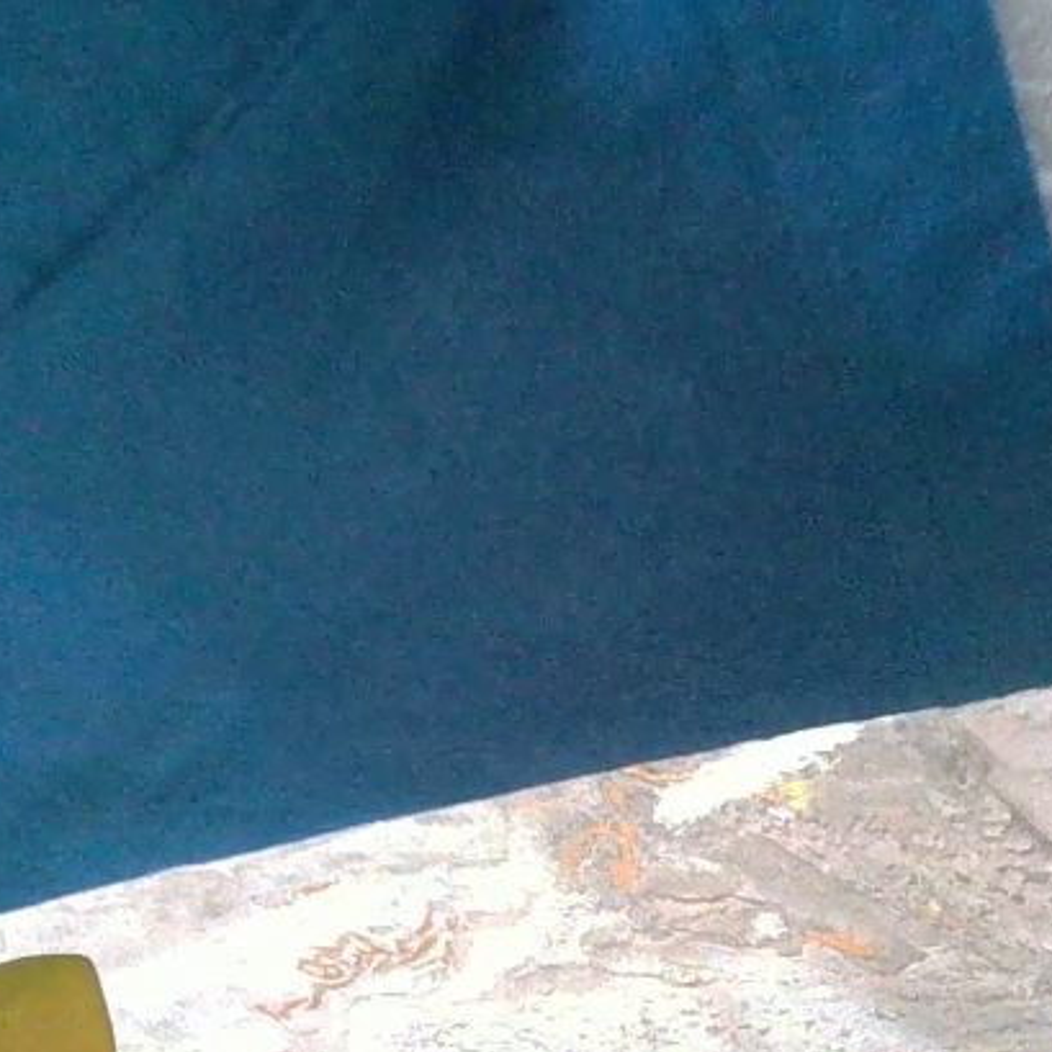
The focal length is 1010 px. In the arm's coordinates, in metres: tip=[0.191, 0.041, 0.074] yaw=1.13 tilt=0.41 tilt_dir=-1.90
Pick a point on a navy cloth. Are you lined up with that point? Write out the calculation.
Navy cloth: at (315, 417)
Spot straight below the gripper: (748, 692)
Offset right in the picture ≈ -0.066 m
Offset up in the picture ≈ 0.034 m
Picture right, in the arm's axes = (cos(yaw), sin(yaw)) = (cos(1.13), sin(1.13)) = (0.427, 0.904)
Picture up, in the arm's axes = (-sin(yaw), cos(yaw)) = (-0.904, 0.427)
Move = offset right * picture right + offset up * picture up = -0.066 * (0.427, 0.904) + 0.034 * (-0.904, 0.427) = (-0.059, -0.045) m
New position = tip + move = (0.191, 0.041) + (-0.059, -0.045) = (0.132, -0.004) m
Length of the move = sqrt((-0.059)^2 + (-0.045)^2) = 0.074 m
Lined up (within 0.02 m)? 0.074 >= 0.02, so no
